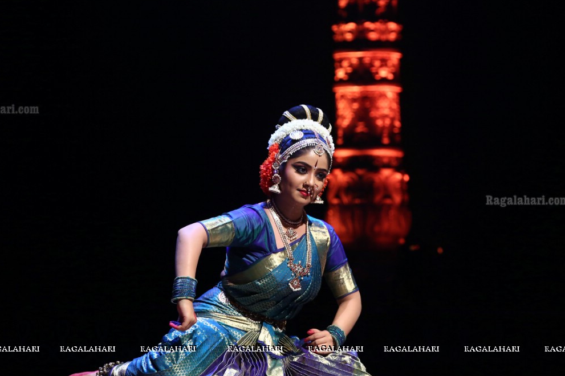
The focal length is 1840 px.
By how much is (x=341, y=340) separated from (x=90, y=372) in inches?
36.2

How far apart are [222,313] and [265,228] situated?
13.7 inches

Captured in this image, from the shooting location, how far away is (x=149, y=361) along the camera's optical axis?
6.25 meters

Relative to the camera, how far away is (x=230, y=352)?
644 centimetres

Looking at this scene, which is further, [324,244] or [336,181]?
[336,181]

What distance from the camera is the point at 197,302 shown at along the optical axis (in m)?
6.74

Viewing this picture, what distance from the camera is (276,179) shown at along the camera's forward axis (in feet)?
22.3

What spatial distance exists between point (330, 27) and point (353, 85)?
0.33m

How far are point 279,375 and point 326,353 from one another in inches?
8.4

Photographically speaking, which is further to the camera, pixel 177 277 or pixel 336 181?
pixel 336 181

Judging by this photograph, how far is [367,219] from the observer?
9.44 m

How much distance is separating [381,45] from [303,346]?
310 centimetres

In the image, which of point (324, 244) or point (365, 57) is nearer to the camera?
point (324, 244)

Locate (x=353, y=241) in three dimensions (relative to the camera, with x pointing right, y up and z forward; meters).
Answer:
(0.36, -0.27, 9.31)

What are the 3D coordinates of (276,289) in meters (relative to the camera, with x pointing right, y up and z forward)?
(-0.02, -0.36, 6.57)

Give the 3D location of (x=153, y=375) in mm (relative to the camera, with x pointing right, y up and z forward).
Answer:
(-438, -633, 6218)

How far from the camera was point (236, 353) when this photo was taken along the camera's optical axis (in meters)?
6.47

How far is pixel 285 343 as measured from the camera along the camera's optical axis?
6.77 meters

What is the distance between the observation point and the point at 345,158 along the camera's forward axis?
9.69 m

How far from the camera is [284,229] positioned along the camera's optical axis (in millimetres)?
6750

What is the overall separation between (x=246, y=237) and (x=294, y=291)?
259 mm
